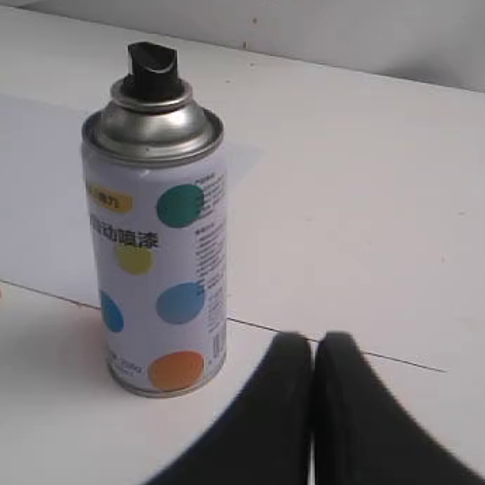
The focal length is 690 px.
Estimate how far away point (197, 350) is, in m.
0.335
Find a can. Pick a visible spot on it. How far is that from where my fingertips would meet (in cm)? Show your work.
Where the fingertips would meet: pixel (311, 419), depth ≈ 12.0 cm
Can: pixel (156, 260), depth ≈ 29.4 cm
Ahead = object depth - fingertip depth = 29.4 - 12.0 = 17.4 cm
Right of the fingertips ≈ -6.3 cm
Down from the fingertips ≈ -1.8 cm
Straight-line distance = √(ahead² + right² + down²) = √(17.4² + (-6.3)² + (-1.8)²) = 18.6 cm
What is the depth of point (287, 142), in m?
0.581
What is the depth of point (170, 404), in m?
0.339
